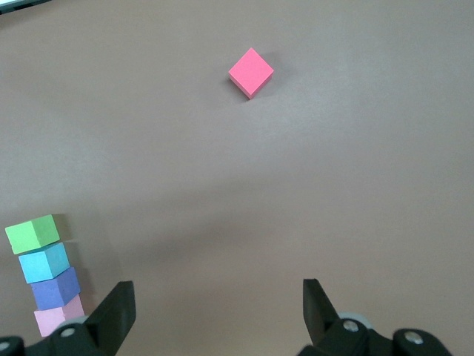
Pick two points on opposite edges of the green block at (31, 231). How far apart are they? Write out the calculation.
Real size ≈ 5.7 cm
Opposite edges: (28, 221), (36, 248)
Size in pixels = sqrt((36 - 28)^2 + (248 - 221)^2) = 28 px
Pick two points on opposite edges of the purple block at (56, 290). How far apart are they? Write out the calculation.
Real size ≈ 6.1 cm
Opposite edges: (52, 279), (63, 305)
Size in pixels = sqrt((63 - 52)^2 + (305 - 279)^2) = 28 px
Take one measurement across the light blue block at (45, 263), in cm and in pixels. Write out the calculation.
Real size ≈ 6.5 cm
Opposite edges: (40, 248), (50, 278)
Size in pixels = sqrt((50 - 40)^2 + (278 - 248)^2) = 32 px
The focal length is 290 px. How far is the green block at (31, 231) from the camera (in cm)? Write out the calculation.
Depth = focal length * real size / size in pixels = 290 * 5.7 / 28 = 59.0 cm
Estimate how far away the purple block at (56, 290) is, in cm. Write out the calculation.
Depth = focal length * real size / size in pixels = 290 * 6.1 / 28 = 63.2 cm
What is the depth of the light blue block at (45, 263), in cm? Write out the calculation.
Depth = focal length * real size / size in pixels = 290 * 6.5 / 32 = 58.9 cm
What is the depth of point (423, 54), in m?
0.546
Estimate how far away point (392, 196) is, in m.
0.586
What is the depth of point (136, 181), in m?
0.615
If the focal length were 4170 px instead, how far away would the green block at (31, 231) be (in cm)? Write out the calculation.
Depth = focal length * real size / size in pixels = 4170 * 5.7 / 28 = 848.9 cm
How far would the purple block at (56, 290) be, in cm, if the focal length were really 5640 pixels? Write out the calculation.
Depth = focal length * real size / size in pixels = 5640 * 6.1 / 28 = 1228.7 cm
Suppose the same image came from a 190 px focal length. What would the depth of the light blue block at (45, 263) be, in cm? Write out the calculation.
Depth = focal length * real size / size in pixels = 190 * 6.5 / 32 = 38.6 cm
